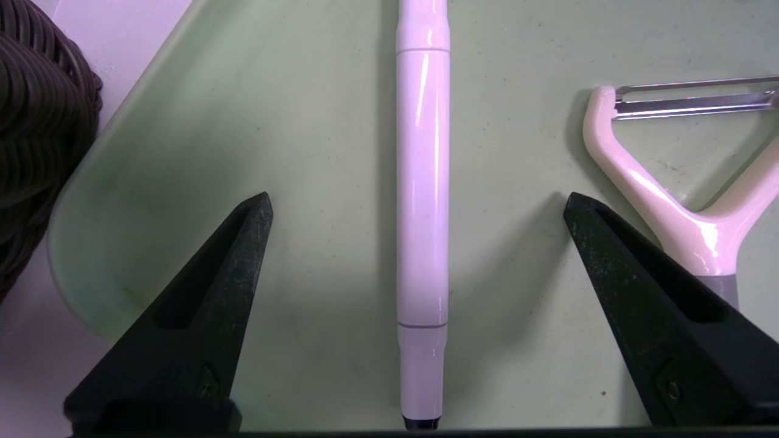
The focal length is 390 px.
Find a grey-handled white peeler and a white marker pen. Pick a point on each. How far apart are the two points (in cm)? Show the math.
Grey-handled white peeler: at (663, 194), depth ≈ 11.5 cm
White marker pen: at (423, 183), depth ≈ 11.5 cm
Gap across the image ≈ 7.1 cm
Depth gap = 11.5 - 11.5 = 0.0 cm
Straight-line distance = sqrt(gap across the image^2 + depth gap^2) = sqrt(7.1^2 + 0.0^2) = 7.1 cm
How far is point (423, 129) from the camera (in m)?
0.113
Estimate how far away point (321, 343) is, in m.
0.137
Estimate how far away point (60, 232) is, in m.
0.122
